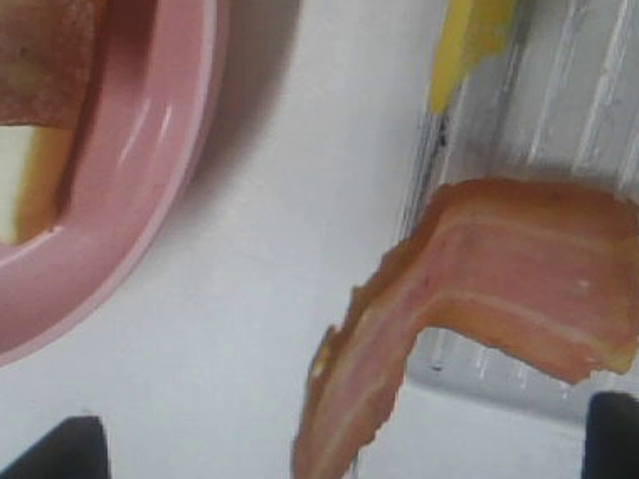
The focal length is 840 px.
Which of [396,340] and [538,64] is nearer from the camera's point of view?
[396,340]

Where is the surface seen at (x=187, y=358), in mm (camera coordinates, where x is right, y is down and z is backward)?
(-37, 34, -237)

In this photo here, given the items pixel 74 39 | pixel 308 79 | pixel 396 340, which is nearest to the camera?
pixel 396 340

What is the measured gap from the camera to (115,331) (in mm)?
239

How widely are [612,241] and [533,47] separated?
0.048 m

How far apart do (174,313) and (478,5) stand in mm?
129

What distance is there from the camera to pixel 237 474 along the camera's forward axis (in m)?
0.245

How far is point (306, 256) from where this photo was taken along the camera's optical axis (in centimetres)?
22.1

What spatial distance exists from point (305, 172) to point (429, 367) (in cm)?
6.2

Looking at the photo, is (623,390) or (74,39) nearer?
(74,39)

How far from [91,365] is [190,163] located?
0.087 m

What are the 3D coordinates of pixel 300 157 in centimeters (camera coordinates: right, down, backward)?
(-0.5, -2.1, -21.3)

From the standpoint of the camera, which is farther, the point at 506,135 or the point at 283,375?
the point at 283,375

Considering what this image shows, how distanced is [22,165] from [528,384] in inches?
5.44

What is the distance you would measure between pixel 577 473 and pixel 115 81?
6.18 inches

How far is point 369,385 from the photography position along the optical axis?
0.145 meters

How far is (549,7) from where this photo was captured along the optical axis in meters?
0.191

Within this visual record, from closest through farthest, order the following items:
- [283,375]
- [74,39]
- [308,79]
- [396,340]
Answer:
[396,340] < [74,39] < [308,79] < [283,375]

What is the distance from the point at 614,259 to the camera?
7.66 inches

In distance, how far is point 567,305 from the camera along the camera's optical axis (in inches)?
7.80

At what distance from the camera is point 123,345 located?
24.0cm

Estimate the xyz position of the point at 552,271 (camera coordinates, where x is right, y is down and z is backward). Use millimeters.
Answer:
(55, 7, -196)

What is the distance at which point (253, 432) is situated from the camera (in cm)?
24.0
